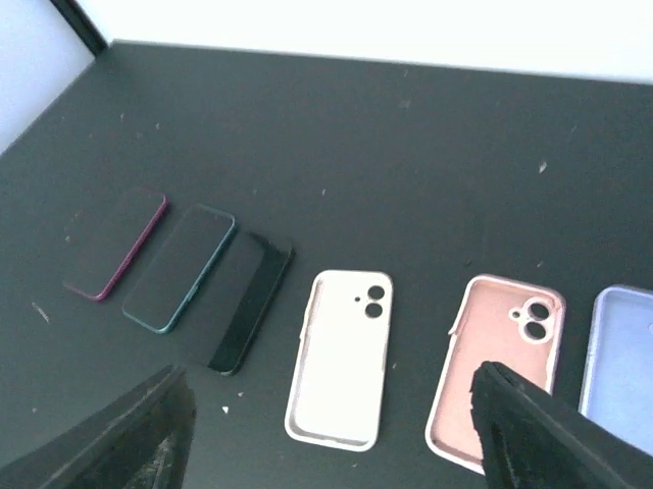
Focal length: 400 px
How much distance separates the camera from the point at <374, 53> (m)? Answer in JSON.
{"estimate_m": 0.537}
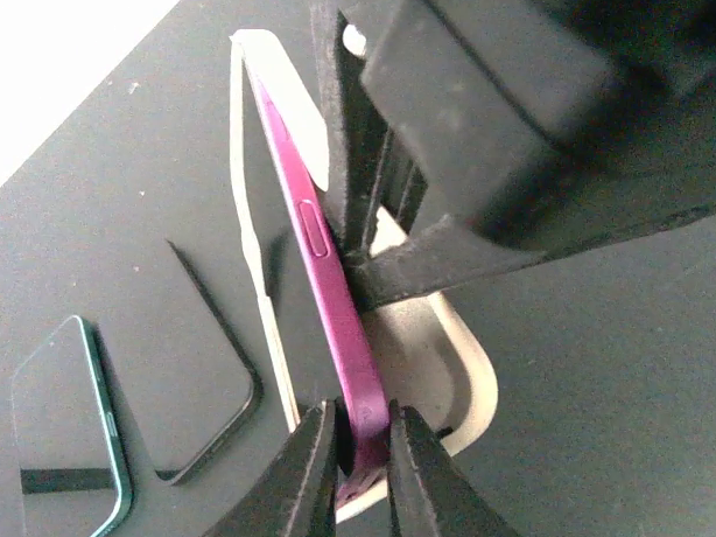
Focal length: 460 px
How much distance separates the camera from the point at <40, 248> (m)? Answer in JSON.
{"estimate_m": 0.393}
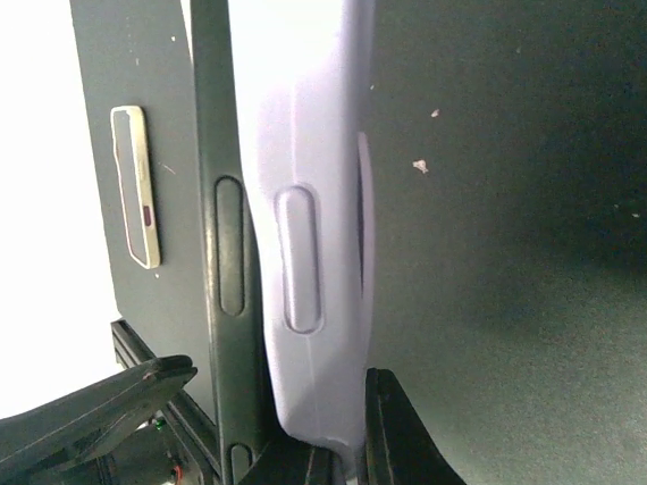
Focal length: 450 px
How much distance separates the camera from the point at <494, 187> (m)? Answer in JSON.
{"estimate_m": 0.128}
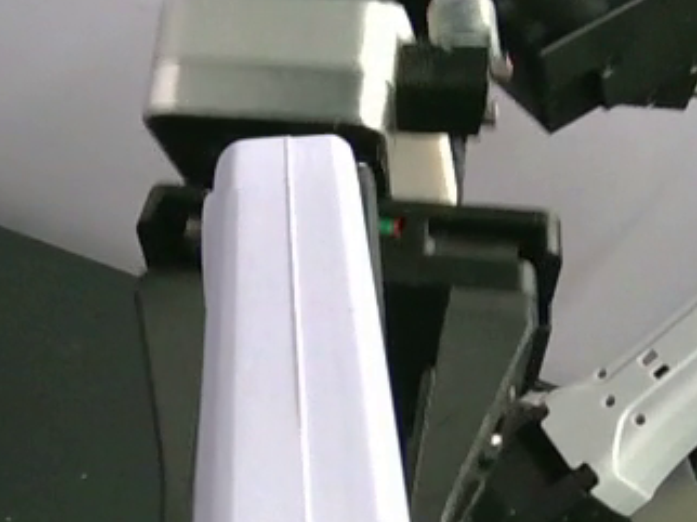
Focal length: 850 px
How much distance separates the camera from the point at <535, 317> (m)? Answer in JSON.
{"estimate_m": 0.183}
